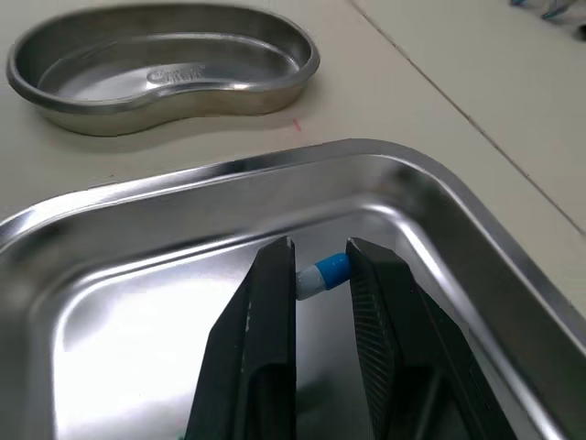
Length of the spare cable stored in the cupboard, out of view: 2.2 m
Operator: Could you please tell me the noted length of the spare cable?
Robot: The spare cable is noted as 2.2 m long.
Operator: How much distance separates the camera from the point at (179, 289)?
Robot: Somewhere near 14.9 centimetres.
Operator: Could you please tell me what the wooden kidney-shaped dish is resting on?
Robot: It's metal, resting on a pale surface.
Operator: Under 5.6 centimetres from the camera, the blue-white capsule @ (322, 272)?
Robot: No
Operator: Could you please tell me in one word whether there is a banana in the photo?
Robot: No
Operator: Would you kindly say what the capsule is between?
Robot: The capsule is between the two black gripper jaws.
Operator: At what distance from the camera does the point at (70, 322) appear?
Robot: That's 13.6 centimetres.
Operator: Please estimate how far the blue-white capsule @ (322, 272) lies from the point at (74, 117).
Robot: Just about 16.2 centimetres.
